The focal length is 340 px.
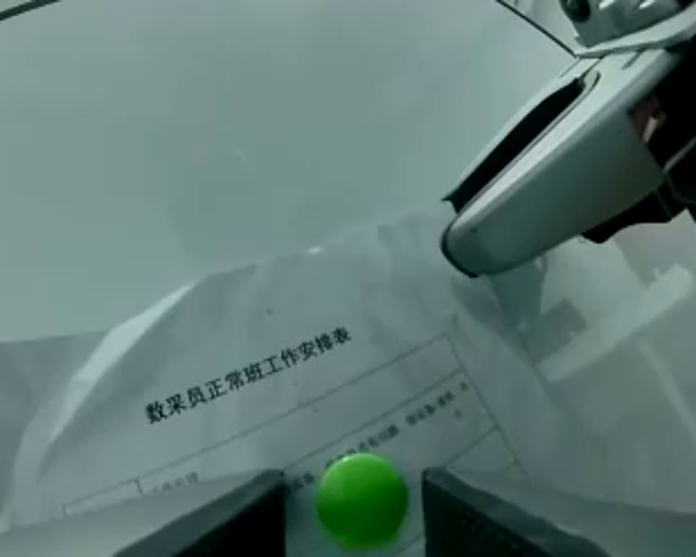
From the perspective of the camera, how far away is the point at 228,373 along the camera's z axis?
110 millimetres

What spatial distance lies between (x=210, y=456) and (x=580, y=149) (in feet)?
0.483

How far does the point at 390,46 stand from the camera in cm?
27.3

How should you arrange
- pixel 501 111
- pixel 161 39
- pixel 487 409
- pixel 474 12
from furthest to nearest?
pixel 474 12, pixel 501 111, pixel 161 39, pixel 487 409

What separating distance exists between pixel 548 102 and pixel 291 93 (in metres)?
0.148

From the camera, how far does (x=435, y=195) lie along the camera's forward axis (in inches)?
7.12

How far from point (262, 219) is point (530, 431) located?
14.7 cm

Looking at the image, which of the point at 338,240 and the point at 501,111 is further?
the point at 501,111

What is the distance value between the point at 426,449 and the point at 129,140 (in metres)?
0.200

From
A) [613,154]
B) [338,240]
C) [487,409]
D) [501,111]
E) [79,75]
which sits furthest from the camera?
[501,111]

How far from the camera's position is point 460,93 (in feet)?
0.836

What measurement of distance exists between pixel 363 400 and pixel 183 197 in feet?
0.382

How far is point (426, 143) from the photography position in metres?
0.205

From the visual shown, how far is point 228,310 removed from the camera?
122mm

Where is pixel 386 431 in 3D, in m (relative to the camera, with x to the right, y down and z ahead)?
(0.013, 0.054, 0.112)

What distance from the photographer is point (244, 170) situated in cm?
16.0

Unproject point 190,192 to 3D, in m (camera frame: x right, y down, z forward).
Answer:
(-0.072, -0.040, 0.147)

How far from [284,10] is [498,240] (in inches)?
12.10

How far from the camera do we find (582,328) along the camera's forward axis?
0.519ft

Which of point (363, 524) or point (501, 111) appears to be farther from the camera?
point (501, 111)

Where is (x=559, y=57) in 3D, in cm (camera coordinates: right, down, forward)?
(31.9, -34.4, 42.2)

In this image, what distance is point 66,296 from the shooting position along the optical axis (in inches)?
4.33

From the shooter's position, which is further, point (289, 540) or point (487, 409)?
point (487, 409)
